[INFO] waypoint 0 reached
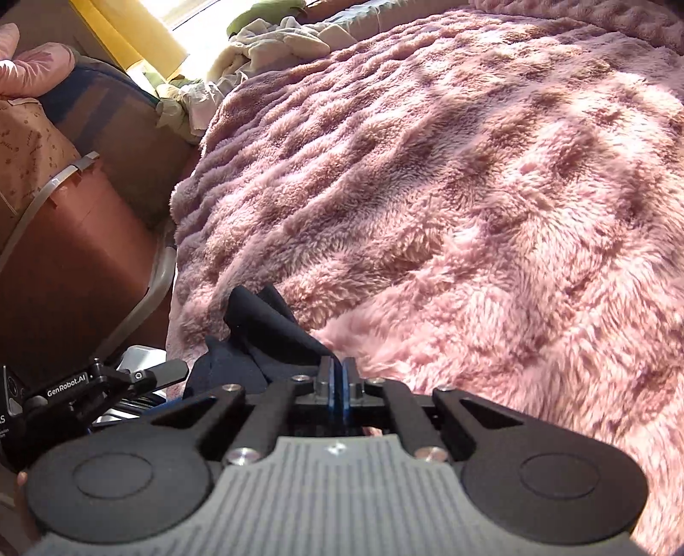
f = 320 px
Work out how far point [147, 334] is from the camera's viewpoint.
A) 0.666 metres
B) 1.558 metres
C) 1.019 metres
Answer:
A
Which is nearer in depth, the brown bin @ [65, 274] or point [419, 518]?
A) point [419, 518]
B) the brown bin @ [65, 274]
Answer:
A
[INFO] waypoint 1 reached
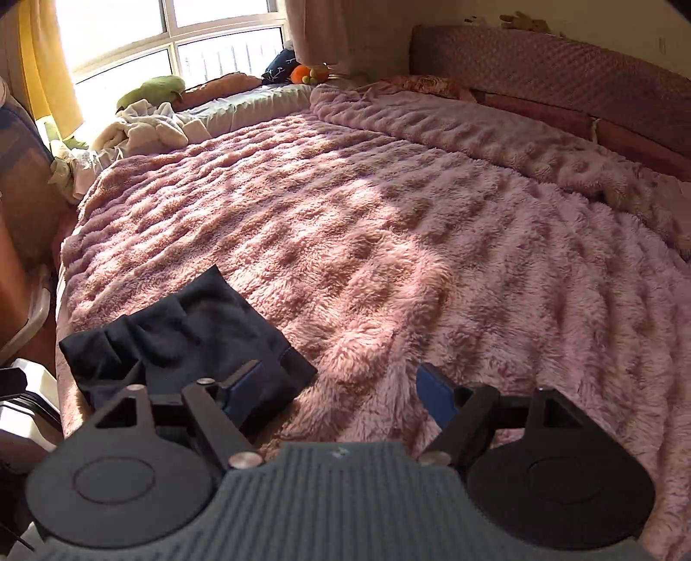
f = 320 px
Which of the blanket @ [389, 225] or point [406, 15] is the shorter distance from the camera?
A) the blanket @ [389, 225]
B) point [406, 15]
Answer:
A
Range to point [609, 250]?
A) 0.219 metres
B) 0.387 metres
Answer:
B
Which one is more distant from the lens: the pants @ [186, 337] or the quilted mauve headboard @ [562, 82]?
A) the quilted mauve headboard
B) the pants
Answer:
A
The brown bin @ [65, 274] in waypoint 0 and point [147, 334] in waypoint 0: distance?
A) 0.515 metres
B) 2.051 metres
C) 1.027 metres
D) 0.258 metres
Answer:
D
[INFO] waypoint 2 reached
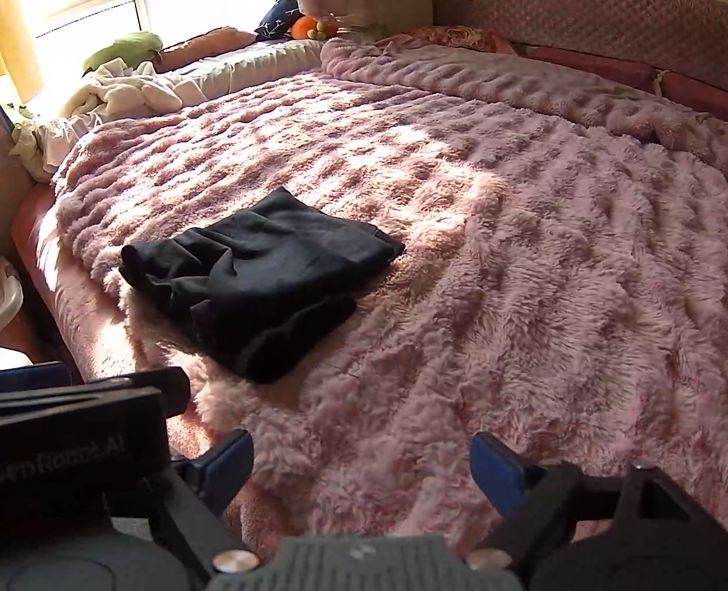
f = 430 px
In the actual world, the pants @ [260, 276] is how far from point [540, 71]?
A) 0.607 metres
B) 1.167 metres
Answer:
B
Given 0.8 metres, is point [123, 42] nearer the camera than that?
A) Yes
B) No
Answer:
B
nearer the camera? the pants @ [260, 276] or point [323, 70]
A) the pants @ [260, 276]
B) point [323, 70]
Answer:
A
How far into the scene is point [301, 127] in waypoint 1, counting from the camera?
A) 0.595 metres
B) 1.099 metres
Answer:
B
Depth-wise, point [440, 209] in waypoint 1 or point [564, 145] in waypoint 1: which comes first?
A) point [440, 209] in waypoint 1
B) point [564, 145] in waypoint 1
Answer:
A
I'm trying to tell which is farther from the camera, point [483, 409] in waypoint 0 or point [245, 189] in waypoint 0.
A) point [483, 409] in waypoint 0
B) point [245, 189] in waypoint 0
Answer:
B
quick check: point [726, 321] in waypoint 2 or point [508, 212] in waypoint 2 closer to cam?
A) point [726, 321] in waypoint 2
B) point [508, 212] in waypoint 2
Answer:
A
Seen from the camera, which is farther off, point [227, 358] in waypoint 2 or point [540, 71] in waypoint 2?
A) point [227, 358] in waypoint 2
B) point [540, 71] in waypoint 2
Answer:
B
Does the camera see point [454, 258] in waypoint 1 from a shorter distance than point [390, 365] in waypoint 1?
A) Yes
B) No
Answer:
B
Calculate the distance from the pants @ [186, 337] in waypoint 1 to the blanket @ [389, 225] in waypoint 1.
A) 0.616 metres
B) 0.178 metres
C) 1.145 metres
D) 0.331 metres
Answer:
D
